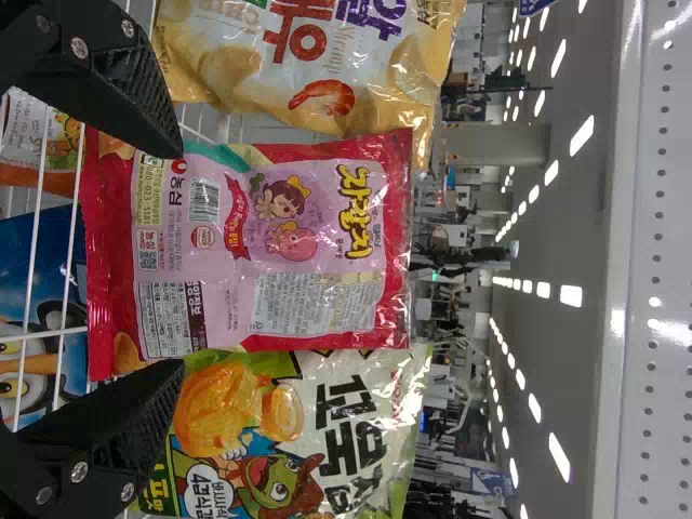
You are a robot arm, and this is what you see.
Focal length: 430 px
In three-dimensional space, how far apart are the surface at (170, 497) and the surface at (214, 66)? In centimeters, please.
32.9 centimeters

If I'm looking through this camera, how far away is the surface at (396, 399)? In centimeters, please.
35.1 centimeters

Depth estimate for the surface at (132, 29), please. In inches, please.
4.9 inches

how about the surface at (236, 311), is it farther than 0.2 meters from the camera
Yes

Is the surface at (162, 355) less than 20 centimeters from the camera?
No

